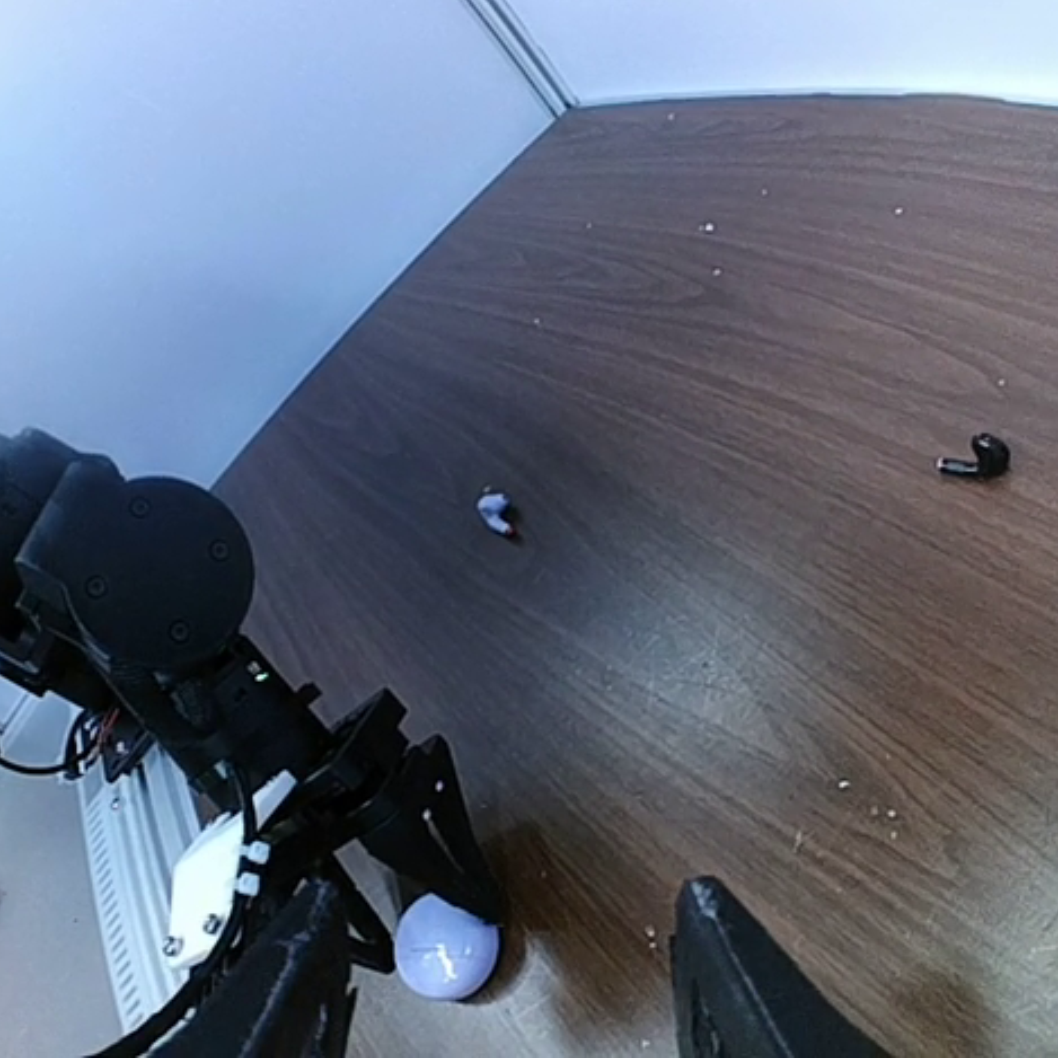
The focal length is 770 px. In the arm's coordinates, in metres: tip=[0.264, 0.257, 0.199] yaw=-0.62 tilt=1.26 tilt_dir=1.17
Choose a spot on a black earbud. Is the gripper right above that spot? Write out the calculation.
Black earbud: at (991, 450)
Where the gripper would land: (826, 1004)
Error right in the picture: about 0.124 m
Error up in the picture: about 0.179 m
Picture right, in the arm's axes = (cos(yaw), sin(yaw)) = (cos(-0.62), sin(-0.62)) = (0.814, -0.581)
Picture up, in the arm's axes = (-sin(yaw), cos(yaw)) = (0.581, 0.814)
Move = error right * picture right + error up * picture up = 0.124 * (0.814, -0.581) + 0.179 * (0.581, 0.814) = (0.205, 0.074) m
Target = tip + move = (0.264, 0.257) + (0.205, 0.074) = (0.469, 0.331) m
Distance to move = sqrt(0.205^2 + 0.074^2) = 0.218 m
Lined up (within 0.02 m)? 0.218 >= 0.02, so no
